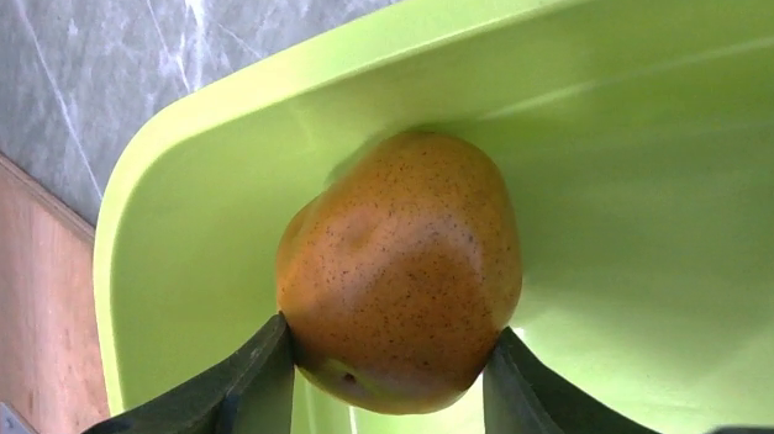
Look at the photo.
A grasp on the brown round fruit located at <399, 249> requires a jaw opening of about 2.2 in.
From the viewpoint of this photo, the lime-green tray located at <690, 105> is 4.6 in away.
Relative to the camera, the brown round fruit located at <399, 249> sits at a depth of 4.4 in.
